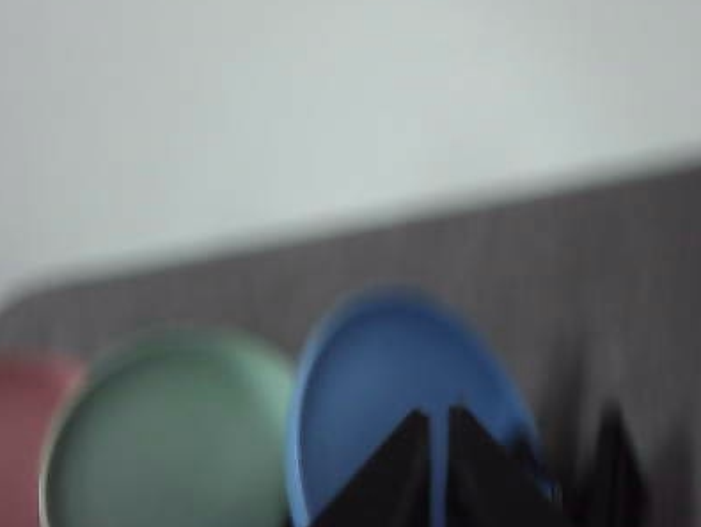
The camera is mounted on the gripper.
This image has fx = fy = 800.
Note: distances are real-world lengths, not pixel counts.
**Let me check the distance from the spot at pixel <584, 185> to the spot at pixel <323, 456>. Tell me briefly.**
About 463mm apart.

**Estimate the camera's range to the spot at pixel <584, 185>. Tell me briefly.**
The depth is 735mm.

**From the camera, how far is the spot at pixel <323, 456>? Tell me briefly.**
It's 368mm away.

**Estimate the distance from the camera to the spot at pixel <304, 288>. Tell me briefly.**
Somewhere near 798mm.

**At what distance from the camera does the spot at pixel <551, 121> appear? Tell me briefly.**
That's 715mm.

